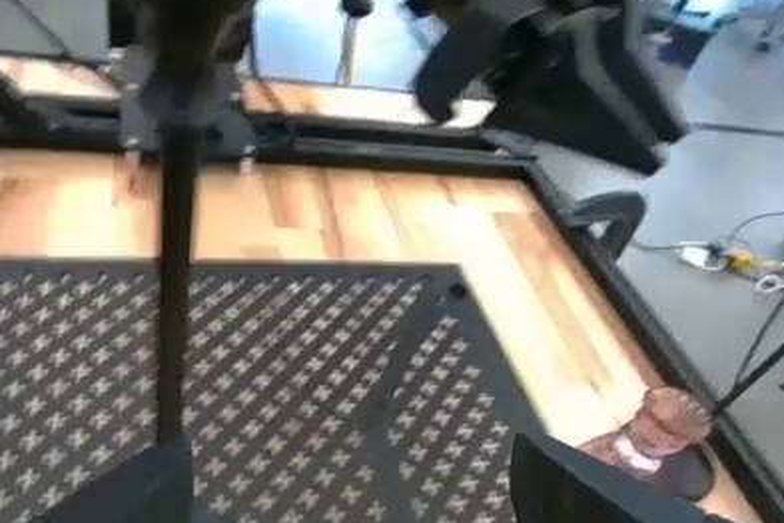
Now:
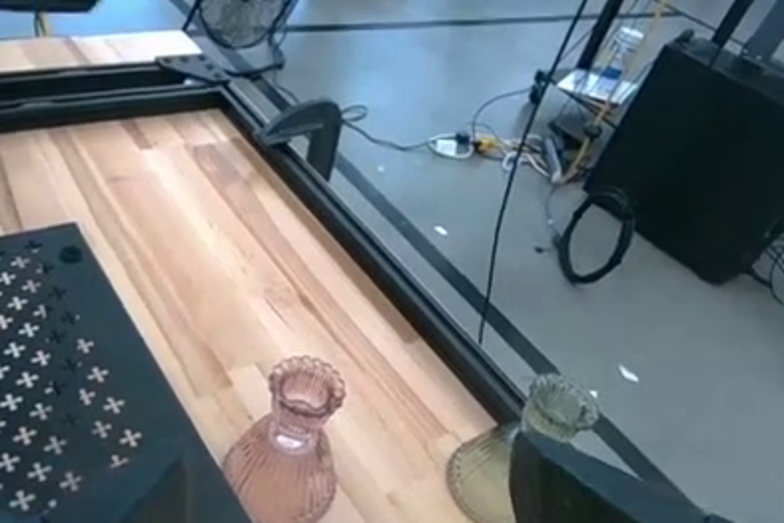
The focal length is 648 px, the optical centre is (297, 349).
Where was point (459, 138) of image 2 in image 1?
[711, 249]
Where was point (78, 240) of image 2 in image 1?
[463, 280]
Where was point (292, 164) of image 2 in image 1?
[589, 246]
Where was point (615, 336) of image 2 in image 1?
out of view
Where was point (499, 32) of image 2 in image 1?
[782, 146]
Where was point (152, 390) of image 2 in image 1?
[527, 423]
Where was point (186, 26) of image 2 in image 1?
hidden
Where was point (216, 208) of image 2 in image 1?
[512, 272]
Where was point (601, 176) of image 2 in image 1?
out of view
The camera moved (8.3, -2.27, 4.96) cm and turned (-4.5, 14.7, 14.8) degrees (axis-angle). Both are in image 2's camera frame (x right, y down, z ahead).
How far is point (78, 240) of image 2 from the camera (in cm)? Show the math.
Same point in image 1: (463, 280)
Lens distortion: small
With the camera's turn undone = (463, 280) rotated by (4.5, -14.7, -14.8) degrees = (267, 212)
Parallax in x = 267 - 78 = 189 px
Pixels from centre = 267 - 297 = -30 px
Depth = (focal length * move right - pixels from centre * move ahead) / parallax = (648 * 8.3 - (-30) * 4.96) / 189 = (5378.4 - (-148.8)) / 189 = 5527.2 / 189 = 29.2 cm
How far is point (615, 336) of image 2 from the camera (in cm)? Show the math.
Same point in image 1: out of view, so can't triangulate
Estimated depth ≈ 188.4 cm
